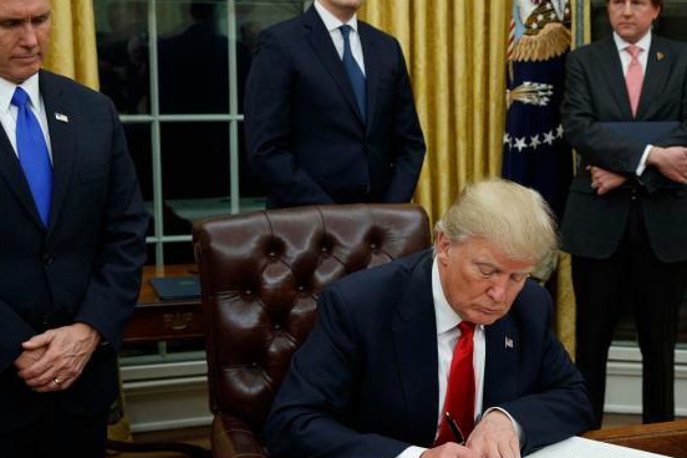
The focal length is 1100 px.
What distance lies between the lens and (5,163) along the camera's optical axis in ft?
7.20

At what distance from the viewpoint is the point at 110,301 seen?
2.31 meters

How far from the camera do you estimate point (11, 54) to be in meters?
2.18

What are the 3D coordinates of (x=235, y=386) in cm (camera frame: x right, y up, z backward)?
(-23, -33, -235)

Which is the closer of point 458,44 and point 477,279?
point 477,279

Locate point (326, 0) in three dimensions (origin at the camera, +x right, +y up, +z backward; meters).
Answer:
(-0.05, 0.71, -3.46)

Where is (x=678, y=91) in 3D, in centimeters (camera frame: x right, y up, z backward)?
(114, 47, -368)

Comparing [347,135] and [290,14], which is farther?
[290,14]

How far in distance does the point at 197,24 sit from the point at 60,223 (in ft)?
7.40

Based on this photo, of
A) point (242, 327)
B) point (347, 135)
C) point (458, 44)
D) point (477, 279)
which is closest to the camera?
point (477, 279)

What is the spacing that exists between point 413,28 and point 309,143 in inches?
39.4

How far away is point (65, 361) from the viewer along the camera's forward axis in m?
2.21

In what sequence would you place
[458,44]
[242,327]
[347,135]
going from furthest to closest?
[458,44], [347,135], [242,327]

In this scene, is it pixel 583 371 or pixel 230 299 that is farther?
pixel 583 371

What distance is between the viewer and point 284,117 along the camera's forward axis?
134 inches

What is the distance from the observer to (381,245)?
2474 mm

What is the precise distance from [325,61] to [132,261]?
1258 mm

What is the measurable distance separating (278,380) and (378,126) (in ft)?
4.37

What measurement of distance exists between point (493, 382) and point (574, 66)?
2.07 meters

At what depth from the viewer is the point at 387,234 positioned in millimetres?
2477

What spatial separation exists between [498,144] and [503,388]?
2483mm

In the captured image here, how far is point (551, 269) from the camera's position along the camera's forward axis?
4251 millimetres

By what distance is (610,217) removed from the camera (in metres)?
3.64
